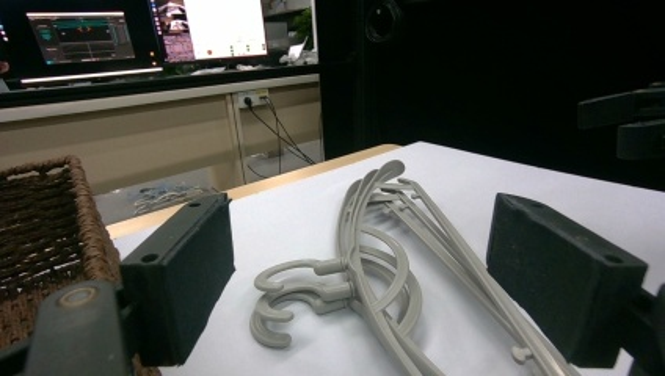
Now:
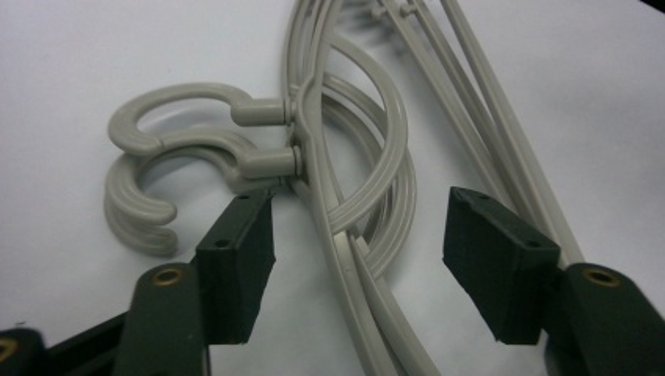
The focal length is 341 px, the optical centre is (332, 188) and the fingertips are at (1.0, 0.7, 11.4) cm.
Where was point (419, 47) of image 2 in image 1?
[416, 226]
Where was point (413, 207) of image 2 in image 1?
[420, 302]
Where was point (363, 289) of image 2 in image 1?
[398, 342]
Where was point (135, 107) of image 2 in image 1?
[265, 273]
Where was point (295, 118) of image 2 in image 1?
[347, 266]
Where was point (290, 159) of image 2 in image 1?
[348, 287]
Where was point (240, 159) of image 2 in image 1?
[321, 292]
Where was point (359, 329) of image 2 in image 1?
[401, 360]
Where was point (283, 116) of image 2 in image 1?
[340, 266]
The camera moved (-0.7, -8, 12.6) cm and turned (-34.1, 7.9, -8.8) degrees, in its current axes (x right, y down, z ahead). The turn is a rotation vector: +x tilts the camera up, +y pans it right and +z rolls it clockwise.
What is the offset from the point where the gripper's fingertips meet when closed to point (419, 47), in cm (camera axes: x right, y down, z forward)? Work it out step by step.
Same point in image 1: (416, 226)
Lens distortion: small
Corrected for the turn = (416, 226) rotated by (34.1, -7.9, 8.8) degrees = (382, 22)
Shift in x = 382 − 419 = -37 px
Pixels from centre = 382 − 332 = 50 px
Depth = (focal length × move right − pixels from centre × move ahead) / shift = (341 × (-0.7) − 50 × 12.6) / (-37) = (-238.7 − 630) / (-37) = -868.7 / (-37) = 23.5 cm
Right of the camera = (x − centre x) × depth / focal length = (419 − 332) × 23.5 / 341 = 6.0 cm
Down from the camera = (y − centre y) × depth / focal length = (47 − 188) × 23.5 / 341 = -9.7 cm
From the fingertips = (right, down, depth) − fingertips = (6.0, -9.7, 23.5) − (1.0, 0.7, 11.4) = (5.0, -10.4, 12.1) cm
Is that point where the fingertips would close? no
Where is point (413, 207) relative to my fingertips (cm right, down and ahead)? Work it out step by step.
Same point in image 1: (420, 302)
Lens distortion: small
Corrected for the turn = (420, 302) rotated by (34.1, -7.9, 8.8) degrees = (367, 101)
Shift in y = 101 − 207 = -106 px
Pixels from centre = 101 − 188 = -87 px
Depth = (focal length × move down − pixels from centre × move ahead) / shift = (341 × (-8) − (-87) × 12.6) / (-106) = (-2728 − (-1096.2)) / (-106) = -1631.8 / (-106) = 15.4 cm
Right of the camera = (x − centre x) × depth / focal length = (413 − 332) × 15.4 / 341 = 3.7 cm
Down from the camera = (y − centre y) × depth / focal length = (207 − 188) × 15.4 / 341 = 0.9 cm
From the fingertips = (right, down, depth) − fingertips = (3.7, 0.9, 15.4) − (1.0, 0.7, 11.4) = (2.7, 0.2, 4.0) cm
Is that point where the fingertips would close? no
